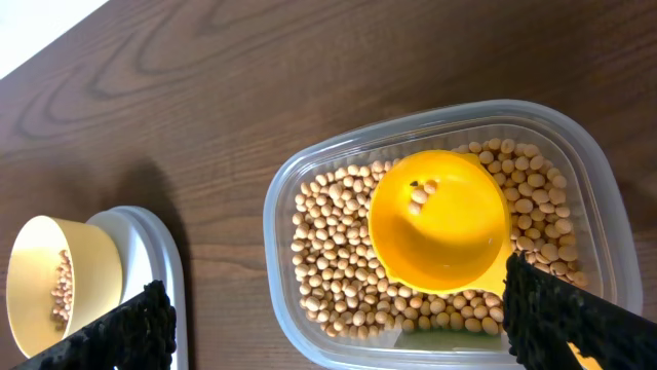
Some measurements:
Estimate how far from the lens the yellow handled scoop is.
Options: 17.6 centimetres | 9.4 centimetres | 5.0 centimetres
17.6 centimetres
Please work out how wide the yellow handled scoop is.
Options: 22.4 centimetres | 6.5 centimetres | 12.0 centimetres | 41.7 centimetres
6.5 centimetres
Please give distance of the yellow handled scoop @ column 436, row 221 from the bowl @ column 36, row 267.
Options: 36.5 centimetres | 135.5 centimetres | 18.9 centimetres | 70.3 centimetres
36.5 centimetres
